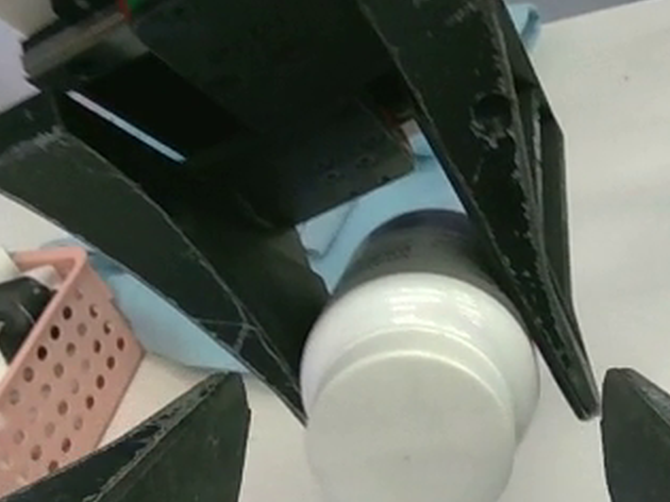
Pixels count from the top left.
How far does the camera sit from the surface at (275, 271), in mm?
About 206 mm.
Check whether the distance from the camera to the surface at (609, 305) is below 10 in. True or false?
False.
